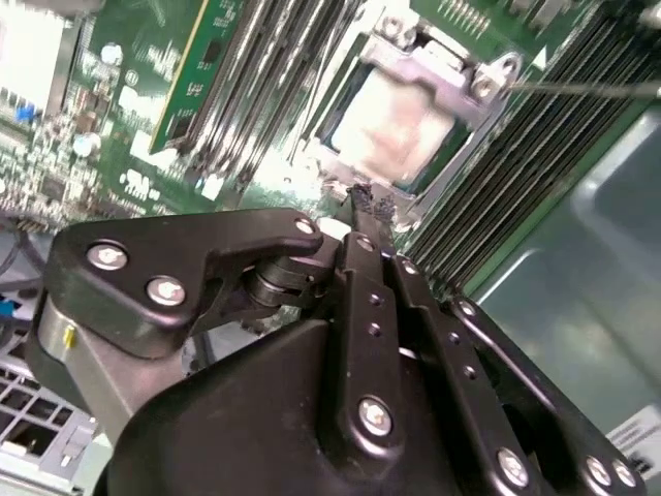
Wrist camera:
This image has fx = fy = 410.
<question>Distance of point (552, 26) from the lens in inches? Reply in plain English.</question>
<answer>Roughly 6.4 in.</answer>
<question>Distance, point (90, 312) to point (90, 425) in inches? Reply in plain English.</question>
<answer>7.7 in or so.</answer>
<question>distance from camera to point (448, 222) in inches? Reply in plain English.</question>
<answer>About 8.1 in from the camera.</answer>
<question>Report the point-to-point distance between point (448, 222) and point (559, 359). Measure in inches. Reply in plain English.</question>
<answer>That's roughly 3.1 in.</answer>
